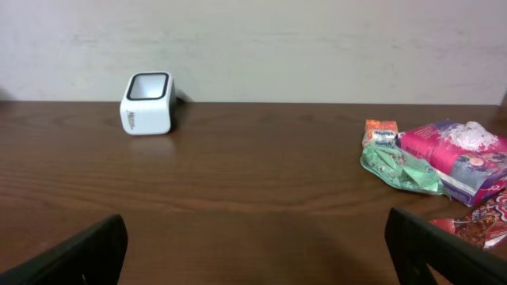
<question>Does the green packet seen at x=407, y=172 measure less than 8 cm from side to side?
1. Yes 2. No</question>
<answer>1</answer>
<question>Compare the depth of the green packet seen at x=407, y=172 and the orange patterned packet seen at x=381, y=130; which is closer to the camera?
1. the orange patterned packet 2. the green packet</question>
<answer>2</answer>
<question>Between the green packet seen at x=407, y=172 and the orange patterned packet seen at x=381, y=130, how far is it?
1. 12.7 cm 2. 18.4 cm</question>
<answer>1</answer>
